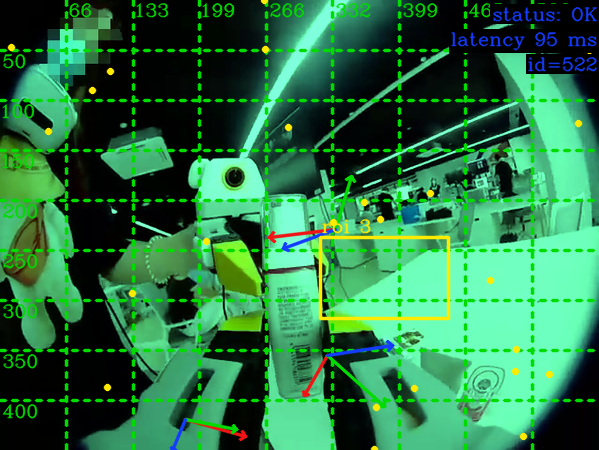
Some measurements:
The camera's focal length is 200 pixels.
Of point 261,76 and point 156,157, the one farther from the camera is point 156,157.
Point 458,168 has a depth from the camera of 12.6 feet.
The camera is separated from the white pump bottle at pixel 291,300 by 0.3 feet.
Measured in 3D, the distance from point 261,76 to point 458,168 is 17.0 feet.
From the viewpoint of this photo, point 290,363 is 0.3 feet away.
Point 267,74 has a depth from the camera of 5.8 feet.
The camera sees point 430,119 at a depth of 10.0 feet.
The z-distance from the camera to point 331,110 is 9.0 feet.
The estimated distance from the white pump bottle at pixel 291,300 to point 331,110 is 10.8 feet.
